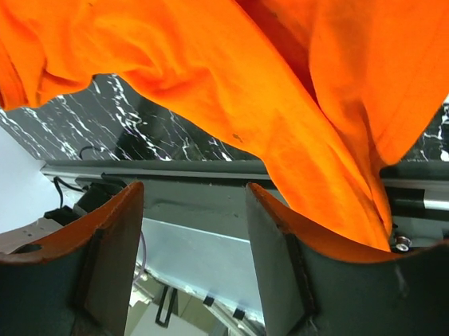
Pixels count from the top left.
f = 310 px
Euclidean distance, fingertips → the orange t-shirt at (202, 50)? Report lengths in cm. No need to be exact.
13
